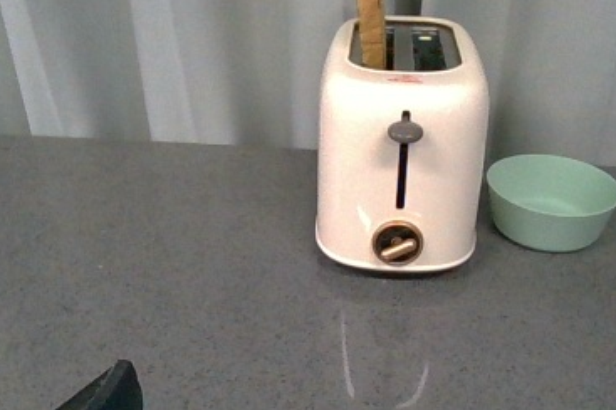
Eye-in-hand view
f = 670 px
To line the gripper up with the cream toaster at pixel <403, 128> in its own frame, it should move 1 in to the right and 4 in down.
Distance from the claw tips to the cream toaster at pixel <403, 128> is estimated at 15 in.
